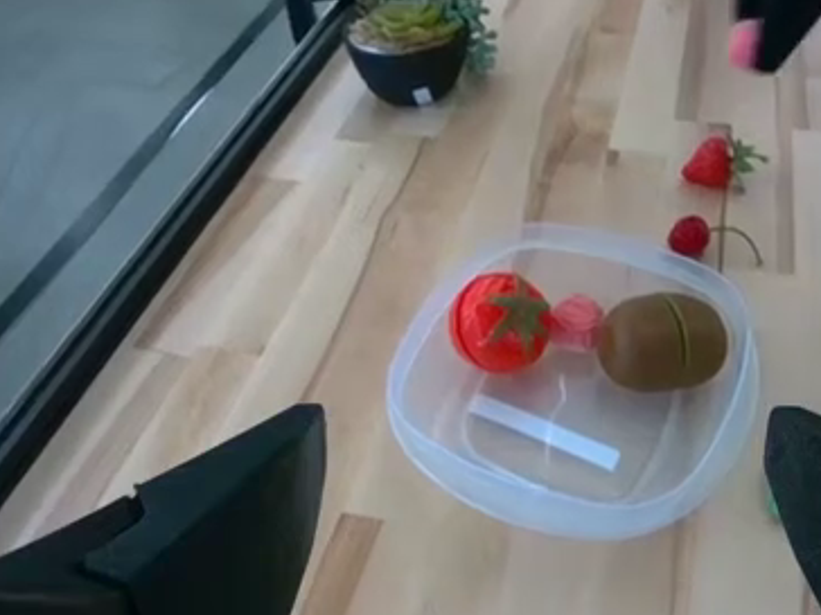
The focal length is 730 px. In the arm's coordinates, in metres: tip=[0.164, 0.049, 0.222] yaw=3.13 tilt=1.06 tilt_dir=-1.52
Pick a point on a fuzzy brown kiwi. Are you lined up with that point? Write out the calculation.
Fuzzy brown kiwi: pixel (661, 339)
Going straight down, the gripper lands: below the image
Offset right in the image ~ 0.058 m
Offset up in the image ~ 0.170 m
Image right, in the arm's axes = (cos(yaw), sin(yaw)) = (cos(3.13), sin(3.13)) = (-1.000, 0.012)
Image up, in the arm's axes = (-sin(yaw), cos(yaw)) = (-0.012, -1.000)
Move = offset right * image right + offset up * image up = 0.058 * (-1.000, 0.012) + 0.170 * (-0.012, -1.000) = (-0.060, -0.169) m
New position = tip + move = (0.164, 0.049) + (-0.060, -0.169) = (0.104, -0.120) m
Distance to move = sqrt((-0.060)**2 + (-0.169)**2) = 0.179 m
Lined up (within 0.02 m)? 0.179 >= 0.02, so no
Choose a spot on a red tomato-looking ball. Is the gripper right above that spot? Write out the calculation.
Red tomato-looking ball: pixel (499, 321)
Going straight down, the gripper lands: below the image
Offset right in the image ~ -0.023 m
Offset up in the image ~ 0.186 m
Image right, in the arm's axes = (cos(yaw), sin(yaw)) = (cos(3.13), sin(3.13)) = (-1.000, 0.012)
Image up, in the arm's axes = (-sin(yaw), cos(yaw)) = (-0.012, -1.000)
Move = offset right * image right + offset up * image up = -0.023 * (-1.000, 0.012) + 0.186 * (-0.012, -1.000) = (0.021, -0.186) m
New position = tip + move = (0.164, 0.049) + (0.021, -0.186) = (0.185, -0.137) m
Distance to move = sqrt(0.021**2 + (-0.186)**2) = 0.187 m
Lined up (within 0.02 m)? 0.187 >= 0.02, so no
